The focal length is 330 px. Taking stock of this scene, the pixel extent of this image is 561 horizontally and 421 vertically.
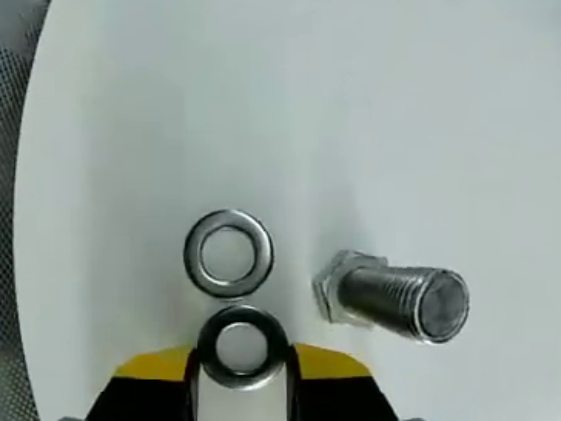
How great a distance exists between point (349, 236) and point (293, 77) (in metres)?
0.08

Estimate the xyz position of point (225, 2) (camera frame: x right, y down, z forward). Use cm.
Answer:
(-2.6, -11.6, 15.3)

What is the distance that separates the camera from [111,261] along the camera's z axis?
0.408 feet

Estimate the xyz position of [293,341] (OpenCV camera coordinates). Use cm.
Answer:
(0.7, 5.5, 13.0)

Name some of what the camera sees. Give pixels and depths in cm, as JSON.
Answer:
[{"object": "threaded stud", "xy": [395, 296], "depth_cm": 8.0}, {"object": "steel washer", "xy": [242, 349], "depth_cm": 12.5}]

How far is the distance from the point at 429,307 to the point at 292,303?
71mm

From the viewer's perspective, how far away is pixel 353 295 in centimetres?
10.8

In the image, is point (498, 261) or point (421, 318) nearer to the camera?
point (421, 318)

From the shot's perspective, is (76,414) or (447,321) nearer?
(447,321)

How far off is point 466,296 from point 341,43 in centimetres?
14.0

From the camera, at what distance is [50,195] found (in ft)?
0.41

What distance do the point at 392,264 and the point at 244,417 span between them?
9.4 centimetres

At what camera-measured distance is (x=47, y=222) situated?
122 millimetres

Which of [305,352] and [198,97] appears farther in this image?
[198,97]

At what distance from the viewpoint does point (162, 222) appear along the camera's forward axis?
0.13 m

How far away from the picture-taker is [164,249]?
0.422 feet

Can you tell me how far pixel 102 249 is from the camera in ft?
0.41

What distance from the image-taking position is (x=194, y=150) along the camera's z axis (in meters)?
0.14
